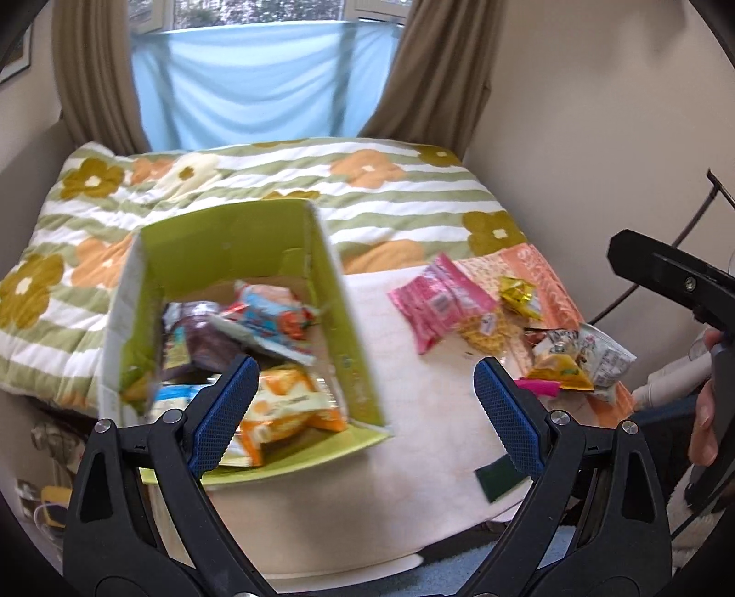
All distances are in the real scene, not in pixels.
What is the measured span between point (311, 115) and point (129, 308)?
1.429 metres

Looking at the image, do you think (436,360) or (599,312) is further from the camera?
(599,312)

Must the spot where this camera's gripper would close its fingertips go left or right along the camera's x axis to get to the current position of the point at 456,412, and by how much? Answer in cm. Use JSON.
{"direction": "right", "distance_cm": 12.1}

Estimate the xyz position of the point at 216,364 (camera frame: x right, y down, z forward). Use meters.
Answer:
(-0.166, 0.089, 0.269)

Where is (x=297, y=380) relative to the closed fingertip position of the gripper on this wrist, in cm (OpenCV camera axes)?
(-7.2, 6.5, 14.4)

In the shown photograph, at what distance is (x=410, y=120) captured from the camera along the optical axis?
132.6 cm

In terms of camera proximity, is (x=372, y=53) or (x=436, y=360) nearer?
(x=436, y=360)

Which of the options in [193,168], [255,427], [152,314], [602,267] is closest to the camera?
[255,427]

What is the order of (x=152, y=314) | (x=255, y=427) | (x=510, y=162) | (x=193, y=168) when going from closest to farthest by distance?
(x=255, y=427)
(x=152, y=314)
(x=193, y=168)
(x=510, y=162)

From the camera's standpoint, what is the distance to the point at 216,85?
101.5cm

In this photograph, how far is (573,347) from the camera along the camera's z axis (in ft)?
1.140

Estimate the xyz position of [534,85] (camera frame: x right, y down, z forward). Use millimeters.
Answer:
(732, -868, 848)

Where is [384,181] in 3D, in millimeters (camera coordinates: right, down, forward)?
(62, -387, 1028)

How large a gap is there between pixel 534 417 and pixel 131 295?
15.48 inches

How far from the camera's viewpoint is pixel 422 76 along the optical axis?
112.6cm

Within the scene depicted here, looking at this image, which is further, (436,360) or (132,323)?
(436,360)

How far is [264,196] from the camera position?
88.4cm

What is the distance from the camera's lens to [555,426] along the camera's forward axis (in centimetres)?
6.5

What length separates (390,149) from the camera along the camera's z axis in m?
1.205

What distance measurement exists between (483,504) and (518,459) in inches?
12.02

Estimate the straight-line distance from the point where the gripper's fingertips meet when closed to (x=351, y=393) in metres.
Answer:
0.177

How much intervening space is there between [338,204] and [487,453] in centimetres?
80.4

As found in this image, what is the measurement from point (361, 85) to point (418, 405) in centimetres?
153.6

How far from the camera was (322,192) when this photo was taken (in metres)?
0.923

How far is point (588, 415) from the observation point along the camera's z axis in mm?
327

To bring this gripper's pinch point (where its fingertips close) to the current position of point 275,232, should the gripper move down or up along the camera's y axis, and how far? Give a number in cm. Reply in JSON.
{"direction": "up", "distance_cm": 10.7}

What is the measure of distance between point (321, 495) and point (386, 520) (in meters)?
0.082
